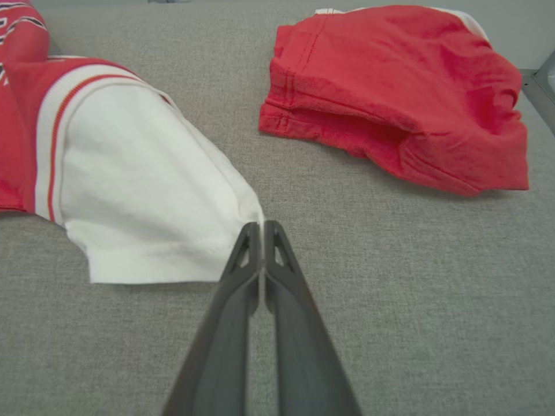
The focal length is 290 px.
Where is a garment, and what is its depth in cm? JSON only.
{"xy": [393, 85], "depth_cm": 16.6}
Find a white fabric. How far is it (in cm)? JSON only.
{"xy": [157, 204], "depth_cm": 11.6}
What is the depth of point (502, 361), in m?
0.12
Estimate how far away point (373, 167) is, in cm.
17.9
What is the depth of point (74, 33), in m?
0.27
